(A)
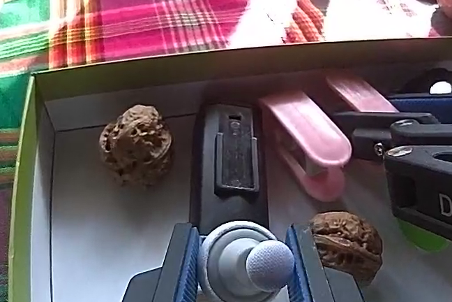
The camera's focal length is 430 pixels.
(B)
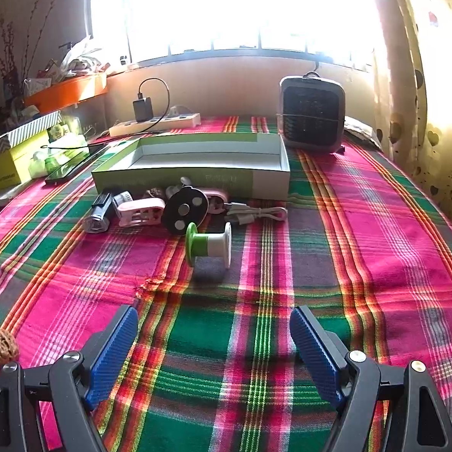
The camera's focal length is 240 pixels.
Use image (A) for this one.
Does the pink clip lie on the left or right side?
right

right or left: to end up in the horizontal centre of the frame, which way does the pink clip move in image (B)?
right

